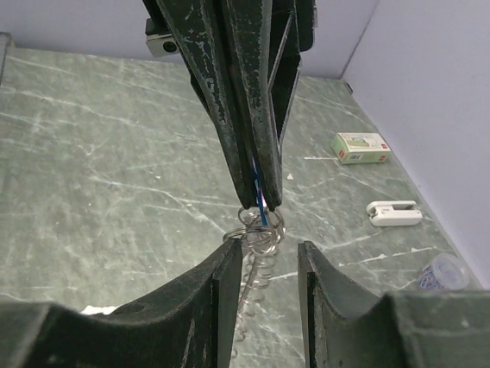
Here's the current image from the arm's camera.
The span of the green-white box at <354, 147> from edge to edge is 61 millimetres.
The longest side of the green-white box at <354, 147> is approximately 119 millimetres.
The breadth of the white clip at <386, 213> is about 43 millimetres.
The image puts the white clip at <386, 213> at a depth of 586 millimetres.
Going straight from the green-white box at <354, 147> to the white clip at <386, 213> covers 153 millimetres.
